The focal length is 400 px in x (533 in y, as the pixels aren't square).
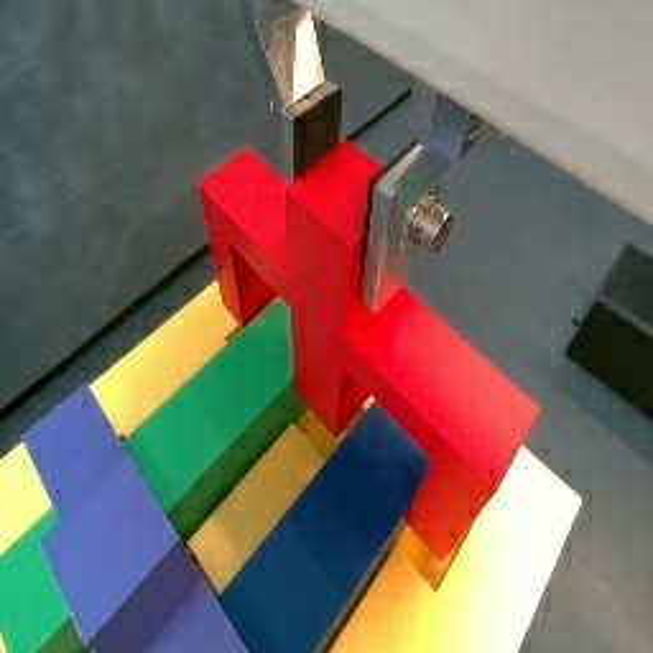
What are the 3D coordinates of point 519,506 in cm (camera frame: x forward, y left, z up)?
(20.0, -10.1, -6.7)

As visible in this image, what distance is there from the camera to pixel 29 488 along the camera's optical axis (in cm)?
20.4

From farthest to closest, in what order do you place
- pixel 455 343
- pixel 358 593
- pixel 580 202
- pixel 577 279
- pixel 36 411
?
pixel 580 202, pixel 577 279, pixel 36 411, pixel 358 593, pixel 455 343

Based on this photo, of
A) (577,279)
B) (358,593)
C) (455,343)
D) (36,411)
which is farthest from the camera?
(577,279)

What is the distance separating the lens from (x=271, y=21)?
0.112 m

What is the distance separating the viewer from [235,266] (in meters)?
0.207

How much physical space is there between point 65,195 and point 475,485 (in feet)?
1.048

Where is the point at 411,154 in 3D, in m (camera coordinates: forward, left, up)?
(0.111, -0.026, 0.037)

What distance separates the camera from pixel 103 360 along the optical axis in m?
0.310

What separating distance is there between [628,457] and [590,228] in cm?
19.0

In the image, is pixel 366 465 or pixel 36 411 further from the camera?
pixel 36 411

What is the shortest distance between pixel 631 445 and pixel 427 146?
0.272 meters

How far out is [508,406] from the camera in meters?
0.133

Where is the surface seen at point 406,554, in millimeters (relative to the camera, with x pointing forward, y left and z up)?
(218, -48, -93)

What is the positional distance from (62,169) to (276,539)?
0.271 m

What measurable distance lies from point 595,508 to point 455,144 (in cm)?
24.4

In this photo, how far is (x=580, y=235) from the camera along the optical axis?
382 mm

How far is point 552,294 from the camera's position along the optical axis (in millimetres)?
344

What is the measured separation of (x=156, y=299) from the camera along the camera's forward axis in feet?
1.115

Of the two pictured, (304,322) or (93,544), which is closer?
(93,544)

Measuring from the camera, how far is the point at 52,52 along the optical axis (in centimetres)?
29.7

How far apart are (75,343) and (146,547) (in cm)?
23.4

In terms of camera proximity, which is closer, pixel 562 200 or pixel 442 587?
pixel 442 587
